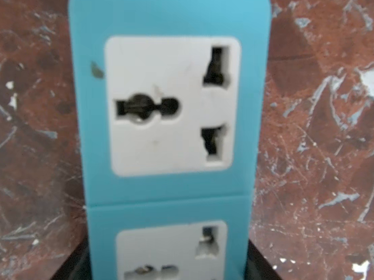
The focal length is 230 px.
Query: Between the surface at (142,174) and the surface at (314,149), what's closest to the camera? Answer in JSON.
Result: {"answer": "surface at (142,174)"}
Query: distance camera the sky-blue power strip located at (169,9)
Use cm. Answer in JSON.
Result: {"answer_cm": 5.0}
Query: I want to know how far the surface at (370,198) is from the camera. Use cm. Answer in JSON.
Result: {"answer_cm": 12.9}
